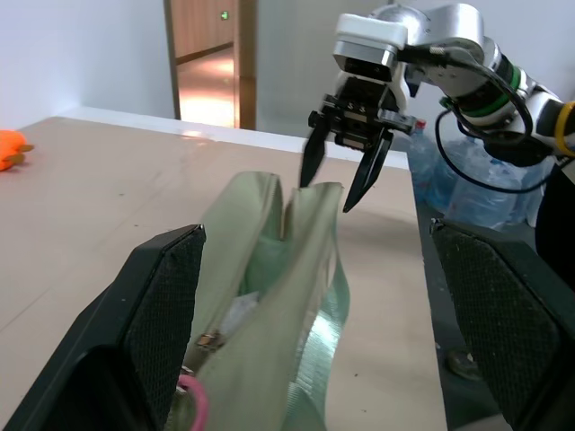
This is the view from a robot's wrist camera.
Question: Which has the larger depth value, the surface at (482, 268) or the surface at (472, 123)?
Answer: The surface at (472, 123)

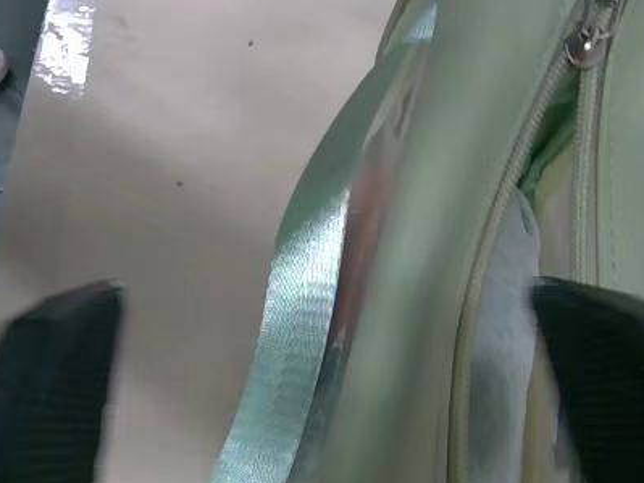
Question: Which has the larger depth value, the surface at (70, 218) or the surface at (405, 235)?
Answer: The surface at (70, 218)

